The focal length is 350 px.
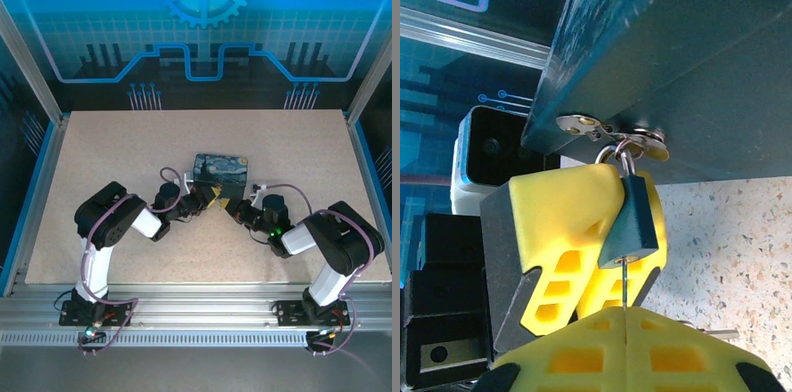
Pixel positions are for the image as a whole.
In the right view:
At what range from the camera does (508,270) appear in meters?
0.11

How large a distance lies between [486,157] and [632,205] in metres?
0.10

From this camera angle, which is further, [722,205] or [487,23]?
[487,23]

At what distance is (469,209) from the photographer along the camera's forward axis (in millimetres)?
186

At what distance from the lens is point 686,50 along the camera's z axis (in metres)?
0.06

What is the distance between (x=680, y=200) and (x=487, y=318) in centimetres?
12.5

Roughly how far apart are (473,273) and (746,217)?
0.404 ft

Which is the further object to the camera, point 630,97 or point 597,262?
point 597,262

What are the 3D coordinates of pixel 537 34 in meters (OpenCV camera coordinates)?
(-0.125, -0.346, 0.758)

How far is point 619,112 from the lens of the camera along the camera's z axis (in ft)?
0.32

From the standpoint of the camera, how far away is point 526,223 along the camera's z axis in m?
0.11

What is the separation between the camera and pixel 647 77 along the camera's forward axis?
0.07 metres

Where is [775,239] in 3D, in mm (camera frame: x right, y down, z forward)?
(73, 18, 137)

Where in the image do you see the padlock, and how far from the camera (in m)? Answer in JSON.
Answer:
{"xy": [630, 219], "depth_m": 0.103}

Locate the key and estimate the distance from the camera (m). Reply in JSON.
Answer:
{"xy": [625, 286], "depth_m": 0.114}

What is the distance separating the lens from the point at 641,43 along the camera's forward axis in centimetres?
6.1

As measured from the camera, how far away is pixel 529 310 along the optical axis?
0.11 metres

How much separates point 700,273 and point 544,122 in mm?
116
